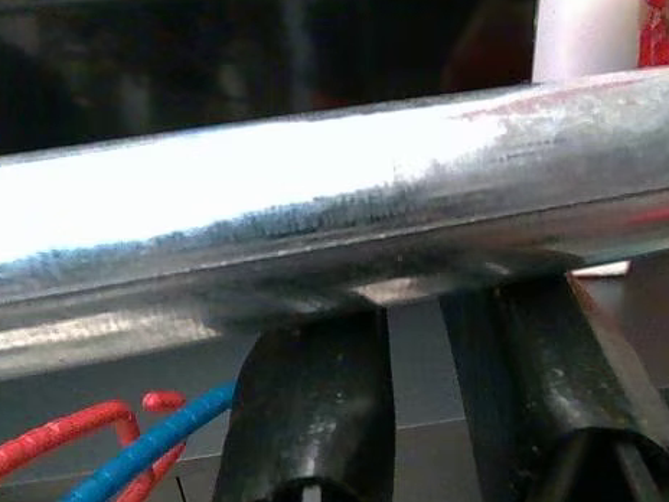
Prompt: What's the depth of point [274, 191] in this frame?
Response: 66 millimetres

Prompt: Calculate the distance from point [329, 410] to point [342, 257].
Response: 16 millimetres

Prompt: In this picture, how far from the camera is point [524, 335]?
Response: 67 millimetres

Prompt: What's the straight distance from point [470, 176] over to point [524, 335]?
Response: 19 millimetres

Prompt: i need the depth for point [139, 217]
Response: 66 millimetres

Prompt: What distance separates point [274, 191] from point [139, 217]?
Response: 15 millimetres

